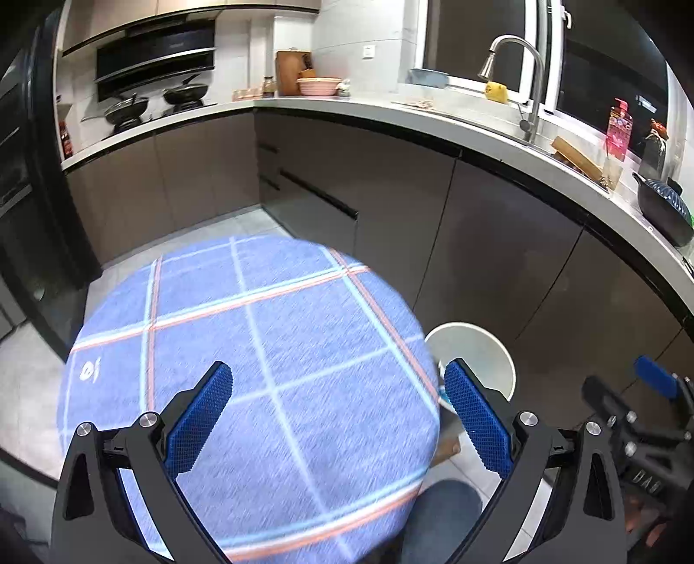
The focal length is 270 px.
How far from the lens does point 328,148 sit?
0.886 metres

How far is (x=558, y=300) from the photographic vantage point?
42.6cm

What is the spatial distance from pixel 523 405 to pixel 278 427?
704mm

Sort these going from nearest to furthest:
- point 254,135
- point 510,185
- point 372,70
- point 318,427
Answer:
point 318,427
point 510,185
point 372,70
point 254,135

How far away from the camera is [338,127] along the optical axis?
79.1 centimetres

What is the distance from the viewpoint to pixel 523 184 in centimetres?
41.3

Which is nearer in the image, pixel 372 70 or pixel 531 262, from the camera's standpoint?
pixel 531 262

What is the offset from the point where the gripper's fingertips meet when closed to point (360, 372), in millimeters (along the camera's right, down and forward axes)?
(22, 57, 158)

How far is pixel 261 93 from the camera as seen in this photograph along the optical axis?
1.435 metres

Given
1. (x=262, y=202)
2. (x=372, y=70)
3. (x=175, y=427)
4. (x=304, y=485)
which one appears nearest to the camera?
(x=175, y=427)

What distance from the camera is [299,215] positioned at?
4.263 feet

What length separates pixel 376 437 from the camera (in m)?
0.231

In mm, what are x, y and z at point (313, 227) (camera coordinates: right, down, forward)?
(-131, -295, 1223)

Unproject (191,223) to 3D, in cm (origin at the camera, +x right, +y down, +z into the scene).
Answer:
(-96.1, -42.5, 147.4)

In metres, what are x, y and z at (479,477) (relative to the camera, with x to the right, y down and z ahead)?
(0.426, 0.576, 0.585)

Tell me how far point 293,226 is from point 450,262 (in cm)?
96.7

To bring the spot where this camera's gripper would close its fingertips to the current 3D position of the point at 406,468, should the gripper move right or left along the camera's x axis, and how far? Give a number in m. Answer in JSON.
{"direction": "right", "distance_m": 0.062}

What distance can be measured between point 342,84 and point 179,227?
1348 mm

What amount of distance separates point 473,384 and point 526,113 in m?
1.031

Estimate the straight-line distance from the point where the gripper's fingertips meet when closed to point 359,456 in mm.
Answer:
150

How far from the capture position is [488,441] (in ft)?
0.226

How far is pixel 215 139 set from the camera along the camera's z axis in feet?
4.092

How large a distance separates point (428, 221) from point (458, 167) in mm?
179

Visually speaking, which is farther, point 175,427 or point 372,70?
point 372,70

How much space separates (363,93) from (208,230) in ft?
4.173

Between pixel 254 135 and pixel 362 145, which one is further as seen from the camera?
pixel 254 135

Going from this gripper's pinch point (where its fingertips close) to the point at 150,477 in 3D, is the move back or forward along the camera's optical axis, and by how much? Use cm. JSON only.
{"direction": "back", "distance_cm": 9.0}
